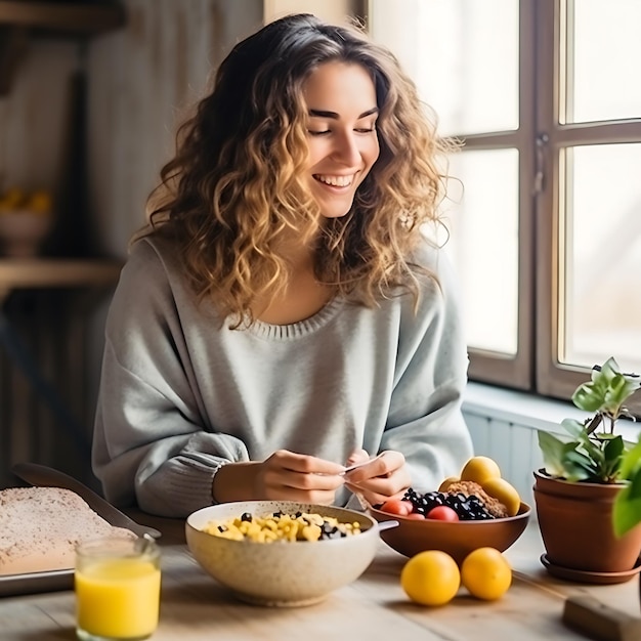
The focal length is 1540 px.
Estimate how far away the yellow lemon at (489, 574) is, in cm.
152.4
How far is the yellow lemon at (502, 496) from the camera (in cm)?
170.0
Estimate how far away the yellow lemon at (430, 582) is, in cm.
150.9
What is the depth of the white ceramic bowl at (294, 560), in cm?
147.8
